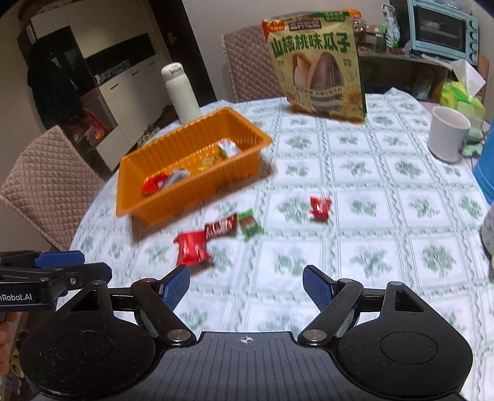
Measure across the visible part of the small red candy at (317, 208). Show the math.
Actual size ≈ 2.7 cm
Edge pixels: (310, 207), (330, 210)
Apparent size = √((330 − 310)² + (210 − 207)²) = 20 px
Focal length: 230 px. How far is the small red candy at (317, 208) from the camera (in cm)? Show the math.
Depth = focal length × actual size ÷ apparent size = 230 × 2.7 ÷ 20 = 31.1 cm
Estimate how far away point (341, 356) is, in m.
0.046
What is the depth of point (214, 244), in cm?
32.0
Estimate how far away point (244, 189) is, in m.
0.377
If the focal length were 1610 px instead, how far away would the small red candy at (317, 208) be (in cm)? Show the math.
Depth = focal length × actual size ÷ apparent size = 1610 × 2.7 ÷ 20 = 217.3 cm
